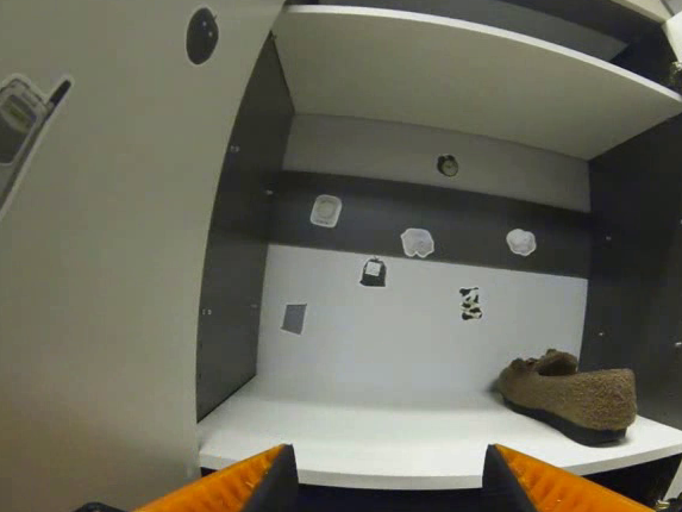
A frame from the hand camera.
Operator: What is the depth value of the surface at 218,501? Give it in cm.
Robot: 9.4 cm.
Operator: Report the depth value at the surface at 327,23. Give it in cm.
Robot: Close to 33.1 cm.
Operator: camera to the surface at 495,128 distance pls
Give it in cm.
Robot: The depth is 50.5 cm.
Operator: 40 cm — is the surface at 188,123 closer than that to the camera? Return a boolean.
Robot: true
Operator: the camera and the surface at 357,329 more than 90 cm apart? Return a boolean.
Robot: false
